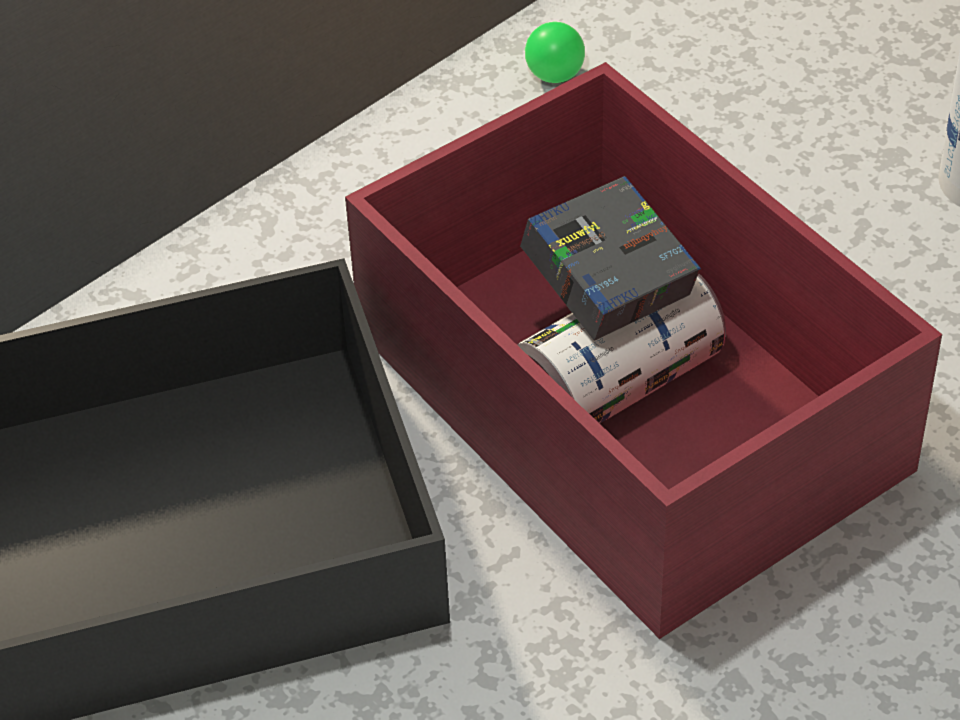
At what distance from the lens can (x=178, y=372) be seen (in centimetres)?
137.4

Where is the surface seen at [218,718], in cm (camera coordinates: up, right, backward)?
(-19.8, -14.4, -122.2)

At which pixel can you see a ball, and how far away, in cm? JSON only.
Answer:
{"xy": [554, 52], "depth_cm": 154.3}

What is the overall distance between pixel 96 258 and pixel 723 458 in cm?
77.1

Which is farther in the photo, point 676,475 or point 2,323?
point 2,323

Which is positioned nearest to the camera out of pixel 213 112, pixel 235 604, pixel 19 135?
pixel 235 604

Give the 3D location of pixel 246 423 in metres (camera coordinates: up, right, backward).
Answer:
(-0.039, -0.144, -1.363)

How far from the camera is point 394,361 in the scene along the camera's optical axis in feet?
4.548

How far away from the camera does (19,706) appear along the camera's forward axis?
3.944 ft

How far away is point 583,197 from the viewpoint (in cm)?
133.0

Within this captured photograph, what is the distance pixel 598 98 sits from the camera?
1.409 m

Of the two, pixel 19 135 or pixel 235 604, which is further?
pixel 19 135

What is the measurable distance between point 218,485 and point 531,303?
240 mm

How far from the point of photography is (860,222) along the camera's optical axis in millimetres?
1470

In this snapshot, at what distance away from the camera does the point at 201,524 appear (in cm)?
131.0

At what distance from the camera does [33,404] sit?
53.45 inches

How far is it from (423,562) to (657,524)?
13.2 centimetres

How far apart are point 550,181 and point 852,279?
241 millimetres
